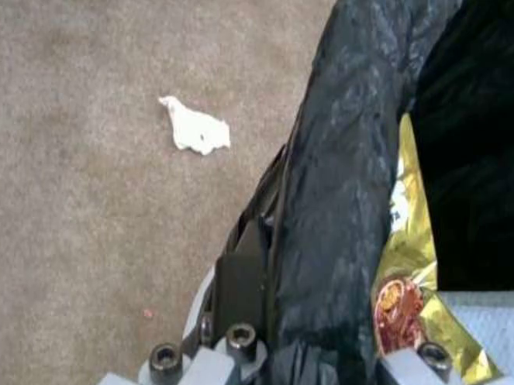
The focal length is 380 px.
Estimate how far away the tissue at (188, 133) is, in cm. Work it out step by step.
Actual span ≈ 6.7 cm
Edge pixels: (181, 149), (199, 111)
Apparent span = √((199 - 181)² + (149 - 111)²) = 42 px
Distance from the camera = focal length · actual span / apparent span = 380 · 6.7 / 42 = 60.6 cm
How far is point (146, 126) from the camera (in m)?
0.61
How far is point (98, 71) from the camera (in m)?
0.62
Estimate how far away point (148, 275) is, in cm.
52.6
